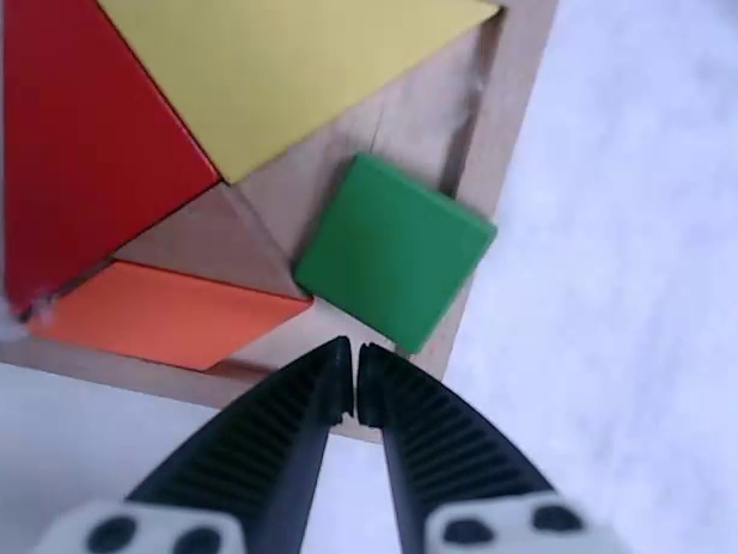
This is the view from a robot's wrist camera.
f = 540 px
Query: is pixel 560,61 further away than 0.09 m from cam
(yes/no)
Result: yes
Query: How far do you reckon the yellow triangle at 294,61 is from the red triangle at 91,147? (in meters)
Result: 0.051 m
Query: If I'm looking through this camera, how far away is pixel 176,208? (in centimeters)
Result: 13.1 cm
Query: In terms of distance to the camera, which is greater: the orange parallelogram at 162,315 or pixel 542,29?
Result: the orange parallelogram at 162,315
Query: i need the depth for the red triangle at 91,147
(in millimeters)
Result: 125 mm
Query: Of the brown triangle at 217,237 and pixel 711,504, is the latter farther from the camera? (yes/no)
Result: yes
